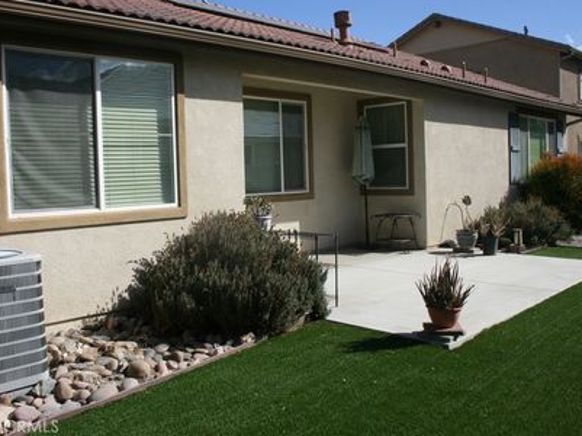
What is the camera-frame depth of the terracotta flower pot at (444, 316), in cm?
578.5
